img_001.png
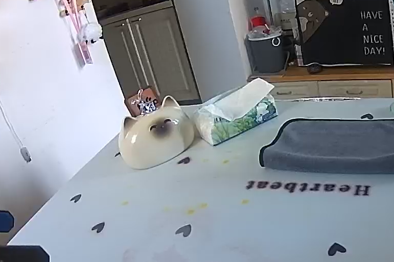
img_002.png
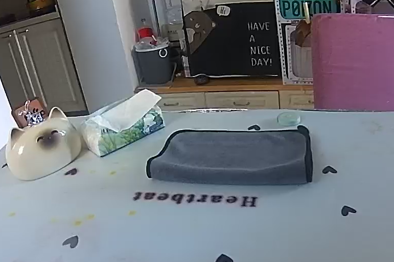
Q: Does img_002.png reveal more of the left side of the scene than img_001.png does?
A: no
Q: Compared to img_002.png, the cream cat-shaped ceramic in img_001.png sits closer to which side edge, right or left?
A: right
